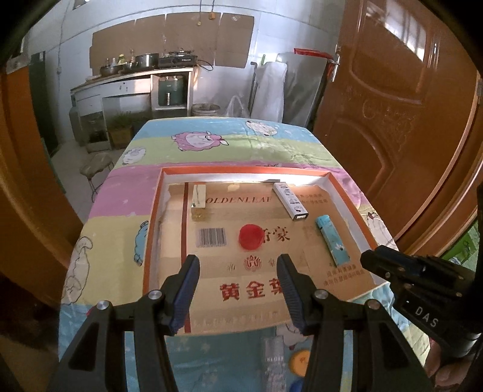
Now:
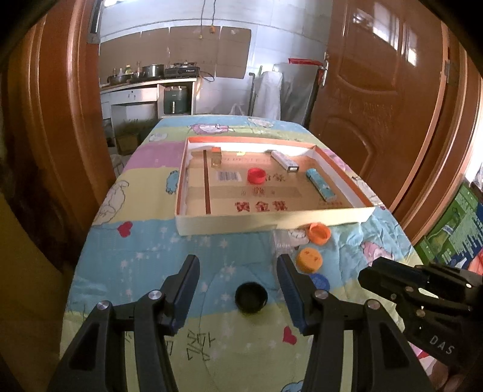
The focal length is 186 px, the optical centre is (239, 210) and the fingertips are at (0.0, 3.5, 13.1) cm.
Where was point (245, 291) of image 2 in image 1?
out of view
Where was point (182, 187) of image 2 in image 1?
[151, 257]
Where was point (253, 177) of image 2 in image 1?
[246, 239]
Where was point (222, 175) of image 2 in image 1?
[205, 236]
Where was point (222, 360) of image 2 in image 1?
out of view
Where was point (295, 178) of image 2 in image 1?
[303, 231]
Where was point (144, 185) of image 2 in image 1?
[109, 248]
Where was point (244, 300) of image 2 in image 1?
out of view
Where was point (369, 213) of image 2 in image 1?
[385, 284]
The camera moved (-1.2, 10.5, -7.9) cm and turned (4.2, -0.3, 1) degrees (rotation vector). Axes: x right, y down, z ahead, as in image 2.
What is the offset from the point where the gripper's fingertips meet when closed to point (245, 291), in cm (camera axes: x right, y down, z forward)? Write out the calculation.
In image 1: out of view, so can't triangulate
Estimated depth ≈ 15.9 cm
Right of the camera ≈ 0.5 cm
Down from the camera ≈ 7.4 cm
Offset = (right, down, depth) − fingertips = (0.5, 7.4, 15.9) − (0.0, 3.5, 13.1) = (0.5, 3.9, 2.8) cm
Between the fingers? no
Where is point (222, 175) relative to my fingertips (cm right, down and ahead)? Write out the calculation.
In image 1: (205, 236)
Lens distortion: small
Without the rotation = (205, 236) rotated by (-4.2, 0.3, -1) degrees = (206, 251)
Parallax in y = 251 − 175 = 76 px
Pixels from centre = 251 − 210 = 41 px
Depth = (focal length × move down − pixels from centre × move ahead) ÷ parallax = (186 × 10.5 − 41 × (-7.9)) ÷ 76 = (1953 − (-323.9)) ÷ 76 = 2276.9 ÷ 76 = 30.0 cm
Right of the camera = (x − centre x) × depth ÷ focal length = (222 − 239) × 30.0 ÷ 186 = -2.7 cm
Down from the camera = (y − centre y) × depth ÷ focal length = (175 − 210) × 30.0 ÷ 186 = -5.6 cm
Offset = (right, down, depth) − fingertips = (-2.7, -5.6, 30.0) − (0.0, 3.5, 13.1) = (-2.7, -9.1, 16.9) cm
Between the fingers? no
